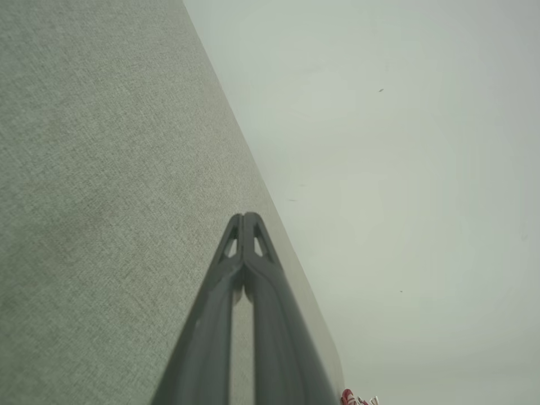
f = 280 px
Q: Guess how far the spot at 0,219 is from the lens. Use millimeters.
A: 107mm.
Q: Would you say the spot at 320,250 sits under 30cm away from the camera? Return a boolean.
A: false
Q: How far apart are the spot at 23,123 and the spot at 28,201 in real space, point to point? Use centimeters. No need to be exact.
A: ~4cm
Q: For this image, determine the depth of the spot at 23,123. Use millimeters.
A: 127mm from the camera.
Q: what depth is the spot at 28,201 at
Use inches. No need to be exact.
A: Roughly 5in from the viewpoint.
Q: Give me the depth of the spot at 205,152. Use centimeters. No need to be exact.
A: The spot at 205,152 sits about 32cm away.
